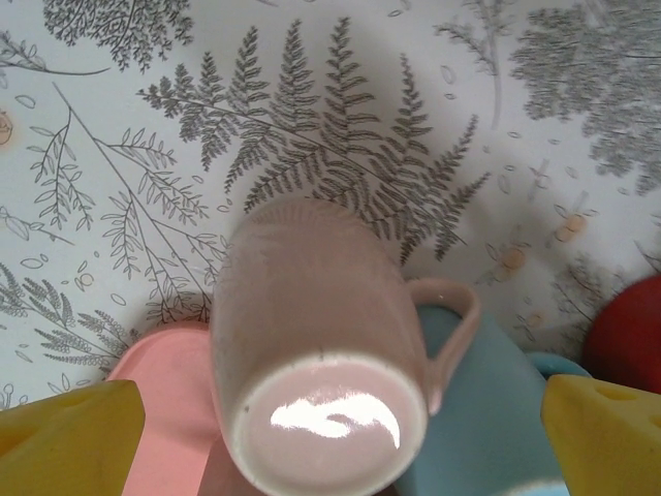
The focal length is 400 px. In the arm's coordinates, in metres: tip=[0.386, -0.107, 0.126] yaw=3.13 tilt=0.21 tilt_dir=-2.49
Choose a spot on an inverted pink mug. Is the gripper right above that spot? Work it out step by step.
Inverted pink mug: at (320, 341)
Spot straight below the gripper: (337, 380)
Error right in the image ≈ -0.003 m
Error up in the image ≈ 0.009 m
Image right, in the arm's axes = (cos(yaw), sin(yaw)) = (cos(3.13), sin(3.13)) = (-1.000, 0.012)
Image up, in the arm's axes = (-sin(yaw), cos(yaw)) = (-0.012, -1.000)
Move = error right * image right + error up * image up = -0.003 * (-1.000, 0.012) + 0.009 * (-0.012, -1.000) = (0.003, -0.009) m
New position = tip + move = (0.386, -0.107) + (0.003, -0.009) = (0.389, -0.116) m
Distance to move = sqrt(0.003^2 + (-0.009)^2) = 0.009 m
Lined up (within 0.02 m)? 0.009 < 0.02, so yes
